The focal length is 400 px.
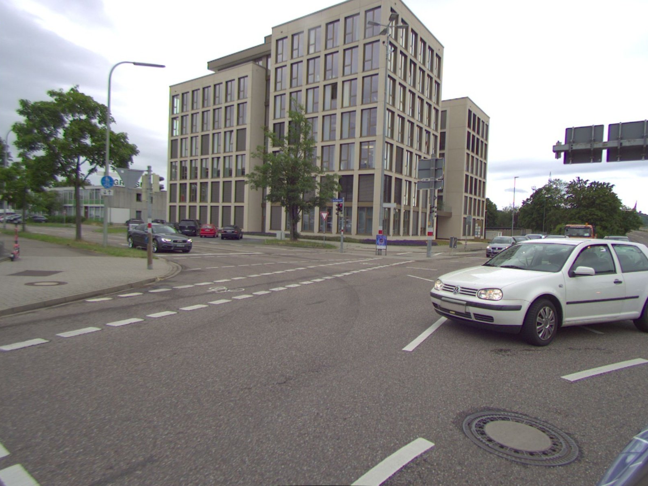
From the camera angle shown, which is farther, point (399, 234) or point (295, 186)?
point (399, 234)

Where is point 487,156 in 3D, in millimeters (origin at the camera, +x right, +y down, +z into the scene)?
(31457, -15865, 77058)

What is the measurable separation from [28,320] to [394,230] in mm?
43272

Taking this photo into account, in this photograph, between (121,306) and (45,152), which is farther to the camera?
(45,152)

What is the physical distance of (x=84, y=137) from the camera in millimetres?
20297

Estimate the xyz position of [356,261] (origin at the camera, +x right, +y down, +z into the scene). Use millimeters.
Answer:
(1483, 813, 18568)

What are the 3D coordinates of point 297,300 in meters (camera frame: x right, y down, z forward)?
(-0.55, 1.14, 8.25)

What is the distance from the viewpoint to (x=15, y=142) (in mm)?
19015

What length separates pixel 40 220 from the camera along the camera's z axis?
76.0 m

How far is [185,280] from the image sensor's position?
421 inches

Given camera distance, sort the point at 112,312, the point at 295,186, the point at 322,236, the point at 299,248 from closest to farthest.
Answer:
the point at 112,312
the point at 299,248
the point at 295,186
the point at 322,236

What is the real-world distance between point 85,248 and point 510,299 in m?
18.7

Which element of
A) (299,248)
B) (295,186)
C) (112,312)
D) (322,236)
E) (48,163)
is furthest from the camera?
(322,236)

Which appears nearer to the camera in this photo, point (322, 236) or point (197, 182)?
point (322, 236)

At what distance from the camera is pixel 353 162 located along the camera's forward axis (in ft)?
148

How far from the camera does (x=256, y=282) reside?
1045cm

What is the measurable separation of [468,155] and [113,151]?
199 feet

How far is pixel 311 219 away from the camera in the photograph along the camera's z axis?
4969cm

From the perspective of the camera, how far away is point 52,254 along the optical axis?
1505cm

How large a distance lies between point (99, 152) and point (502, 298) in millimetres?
21723

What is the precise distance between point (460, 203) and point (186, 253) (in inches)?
2204

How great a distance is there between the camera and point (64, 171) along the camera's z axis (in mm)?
21470

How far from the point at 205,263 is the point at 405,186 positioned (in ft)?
120
